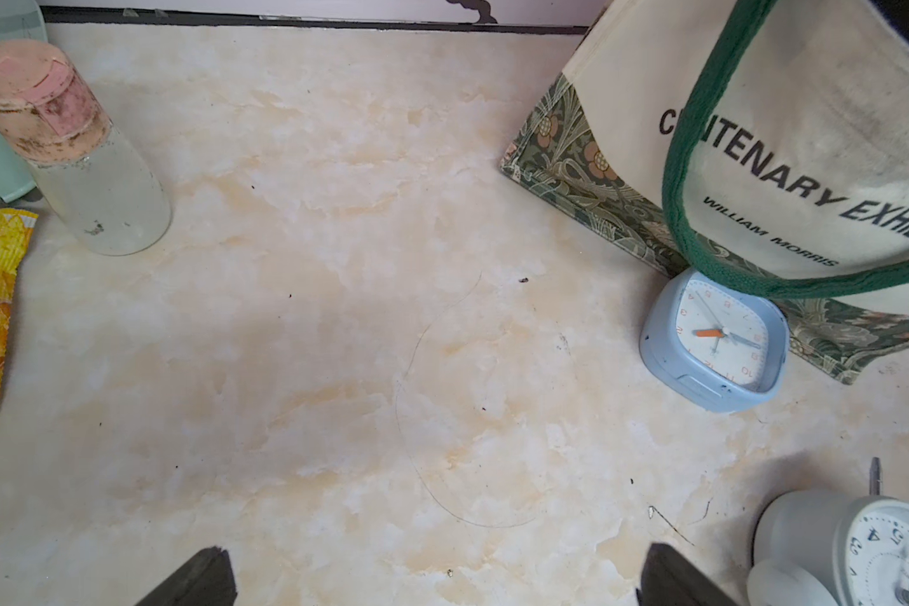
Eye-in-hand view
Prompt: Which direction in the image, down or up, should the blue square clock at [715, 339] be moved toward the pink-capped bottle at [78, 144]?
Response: up

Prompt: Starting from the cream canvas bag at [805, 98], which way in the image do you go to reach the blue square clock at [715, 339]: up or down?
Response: down

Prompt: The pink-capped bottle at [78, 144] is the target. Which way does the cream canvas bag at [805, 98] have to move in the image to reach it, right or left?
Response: left

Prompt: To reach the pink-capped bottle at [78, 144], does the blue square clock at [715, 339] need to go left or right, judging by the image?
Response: left

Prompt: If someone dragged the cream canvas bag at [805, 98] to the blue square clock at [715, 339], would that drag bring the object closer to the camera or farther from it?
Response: farther

